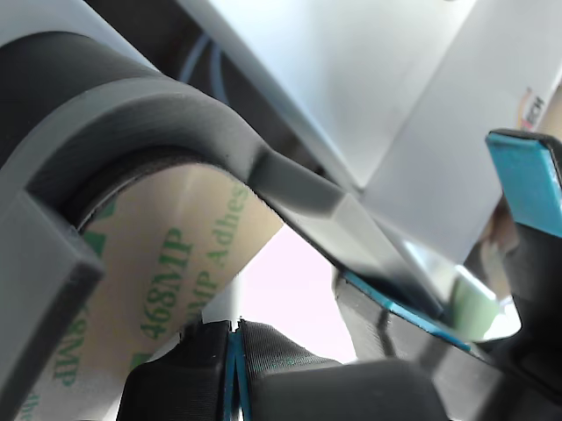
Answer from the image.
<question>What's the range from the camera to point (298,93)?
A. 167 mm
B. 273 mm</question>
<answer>B.</answer>
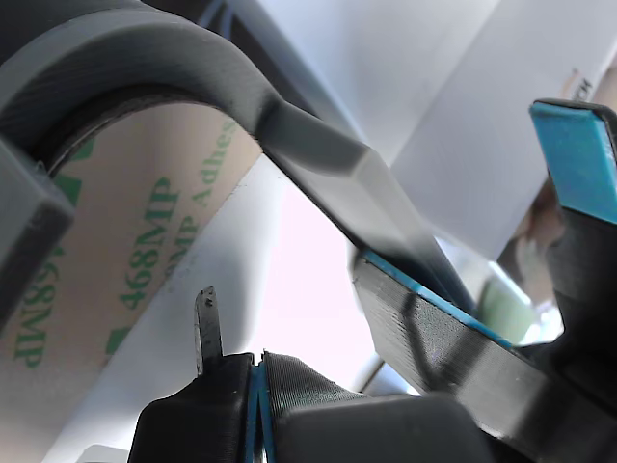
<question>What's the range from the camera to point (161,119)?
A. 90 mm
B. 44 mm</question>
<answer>A.</answer>
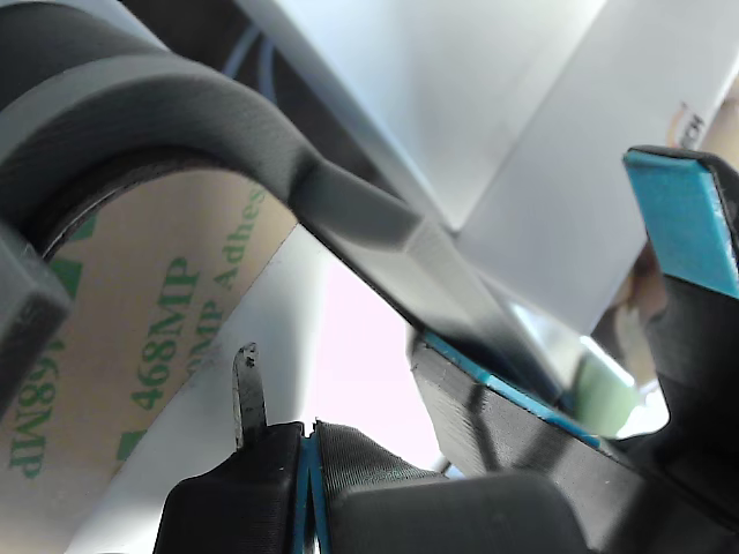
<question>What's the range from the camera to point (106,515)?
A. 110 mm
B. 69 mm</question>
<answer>A.</answer>
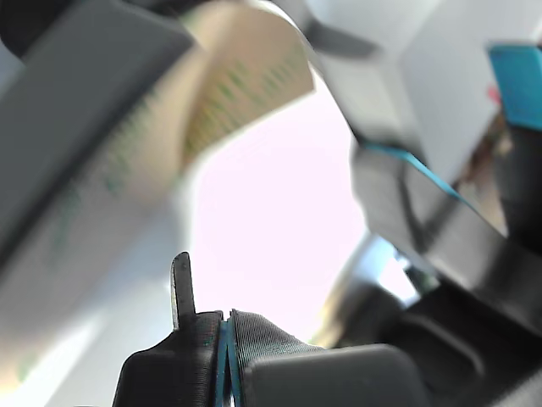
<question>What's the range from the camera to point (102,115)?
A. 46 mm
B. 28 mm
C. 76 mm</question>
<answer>C.</answer>
